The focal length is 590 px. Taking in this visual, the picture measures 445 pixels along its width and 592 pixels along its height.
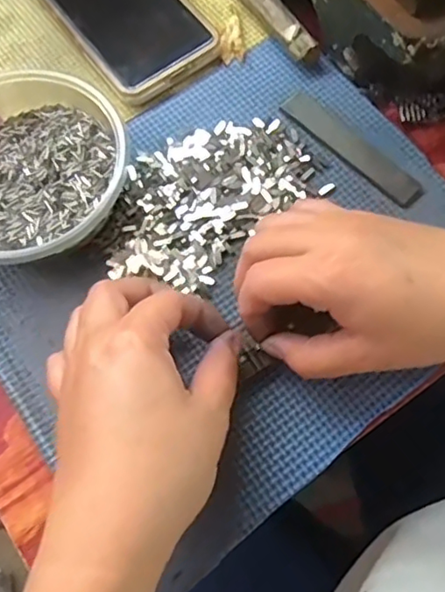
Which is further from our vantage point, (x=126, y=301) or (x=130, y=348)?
(x=126, y=301)

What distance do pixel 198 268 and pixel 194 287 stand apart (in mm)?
12

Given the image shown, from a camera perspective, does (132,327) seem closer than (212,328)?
Yes

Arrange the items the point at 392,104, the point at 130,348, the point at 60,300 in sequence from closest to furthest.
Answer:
the point at 130,348 < the point at 60,300 < the point at 392,104

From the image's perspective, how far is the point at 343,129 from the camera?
35.8 centimetres

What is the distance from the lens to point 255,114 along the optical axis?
36.5cm

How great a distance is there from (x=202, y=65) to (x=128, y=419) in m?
0.253

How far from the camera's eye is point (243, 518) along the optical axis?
0.287m

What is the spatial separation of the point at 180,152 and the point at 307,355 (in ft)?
0.505

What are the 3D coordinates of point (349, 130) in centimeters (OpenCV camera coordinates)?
(7.8, -10.2, 35.8)

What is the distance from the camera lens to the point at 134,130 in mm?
369

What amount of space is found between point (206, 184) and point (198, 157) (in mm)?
22

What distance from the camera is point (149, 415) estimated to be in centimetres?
22.3

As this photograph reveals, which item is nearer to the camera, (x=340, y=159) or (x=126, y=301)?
(x=126, y=301)

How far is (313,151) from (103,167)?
0.126 m

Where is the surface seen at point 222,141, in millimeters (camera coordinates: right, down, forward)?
(0, -94, 354)

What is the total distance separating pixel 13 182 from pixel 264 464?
0.675 ft

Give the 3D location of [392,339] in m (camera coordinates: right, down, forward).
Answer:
(0.075, 0.019, 0.258)

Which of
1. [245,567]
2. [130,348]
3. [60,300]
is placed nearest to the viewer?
[130,348]

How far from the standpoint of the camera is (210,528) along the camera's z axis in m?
0.285

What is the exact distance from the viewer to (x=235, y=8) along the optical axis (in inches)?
15.56

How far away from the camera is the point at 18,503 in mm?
306

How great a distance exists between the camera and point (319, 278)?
0.247 metres
